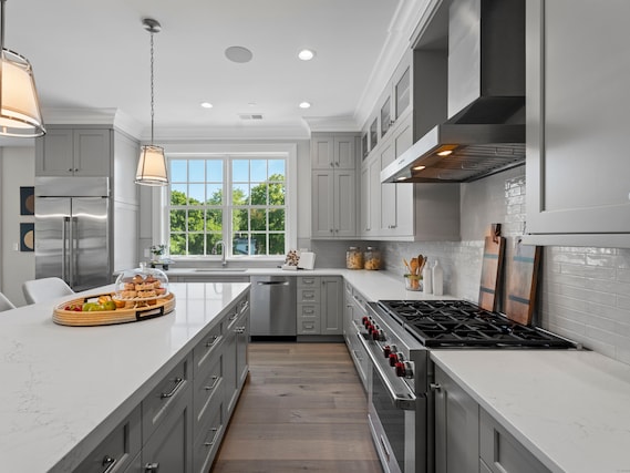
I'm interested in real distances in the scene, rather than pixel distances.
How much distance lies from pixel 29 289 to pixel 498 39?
3.11m

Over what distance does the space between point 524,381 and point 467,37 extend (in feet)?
4.99

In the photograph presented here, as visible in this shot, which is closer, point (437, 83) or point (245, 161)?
point (437, 83)

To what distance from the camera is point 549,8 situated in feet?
3.60

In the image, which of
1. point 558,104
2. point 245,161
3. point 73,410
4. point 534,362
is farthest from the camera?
point 245,161

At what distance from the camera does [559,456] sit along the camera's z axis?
2.39 ft

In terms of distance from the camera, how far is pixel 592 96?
0.93 metres

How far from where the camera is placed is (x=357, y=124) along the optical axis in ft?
15.2

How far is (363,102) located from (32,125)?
10.4 ft

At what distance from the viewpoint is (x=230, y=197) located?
16.8ft

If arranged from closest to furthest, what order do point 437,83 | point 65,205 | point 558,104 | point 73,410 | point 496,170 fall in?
point 73,410, point 558,104, point 496,170, point 437,83, point 65,205

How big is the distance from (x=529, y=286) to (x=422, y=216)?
98 centimetres

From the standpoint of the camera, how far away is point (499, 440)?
3.20ft

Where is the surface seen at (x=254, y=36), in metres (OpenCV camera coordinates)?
(-0.46, -1.50, 2.72)

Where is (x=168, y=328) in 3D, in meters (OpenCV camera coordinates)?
(-0.65, 0.41, 1.59)

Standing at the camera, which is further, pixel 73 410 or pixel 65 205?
pixel 65 205

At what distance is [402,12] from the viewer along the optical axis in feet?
8.04

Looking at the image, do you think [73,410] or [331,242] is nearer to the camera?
[73,410]

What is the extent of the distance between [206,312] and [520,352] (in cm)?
145

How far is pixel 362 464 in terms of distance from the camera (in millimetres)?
2091

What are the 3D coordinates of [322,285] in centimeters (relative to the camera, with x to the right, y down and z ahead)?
(9, 58, 439)

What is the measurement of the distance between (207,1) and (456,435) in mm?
2682

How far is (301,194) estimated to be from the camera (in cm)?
507
